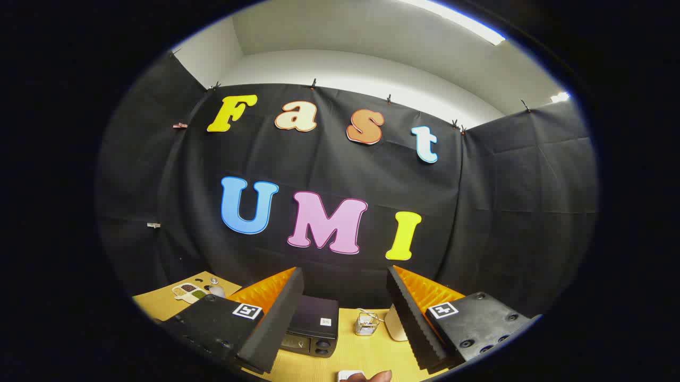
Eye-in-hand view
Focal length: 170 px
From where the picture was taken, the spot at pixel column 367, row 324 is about 47.8 centimetres away.
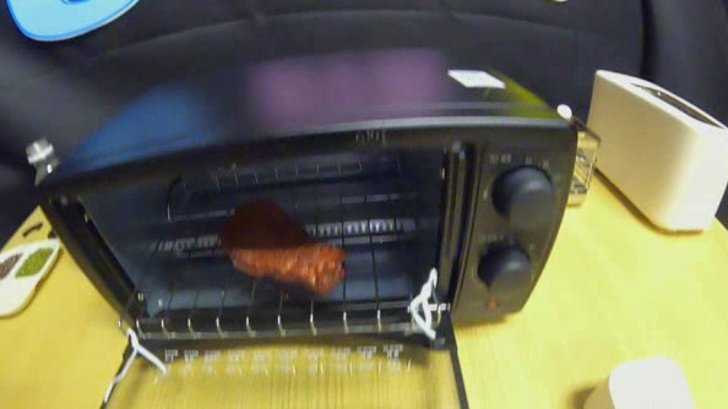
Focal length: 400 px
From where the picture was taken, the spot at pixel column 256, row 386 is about 25.7 centimetres away.
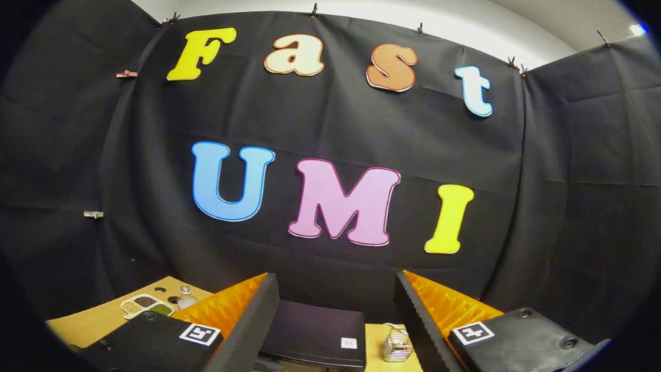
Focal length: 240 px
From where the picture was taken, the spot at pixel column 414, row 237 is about 79.1 centimetres away.
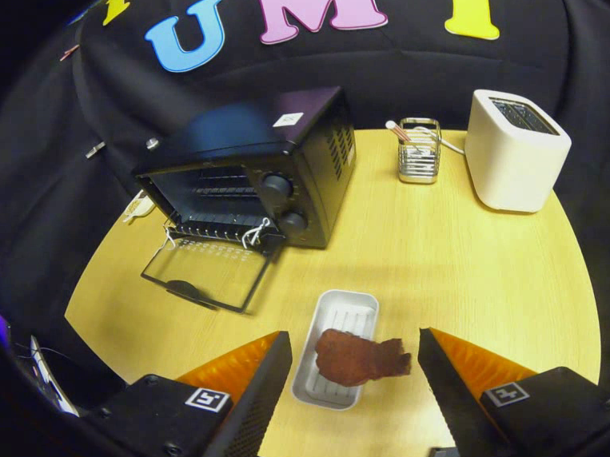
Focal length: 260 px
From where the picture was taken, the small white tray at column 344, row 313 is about 28.9 centimetres away.
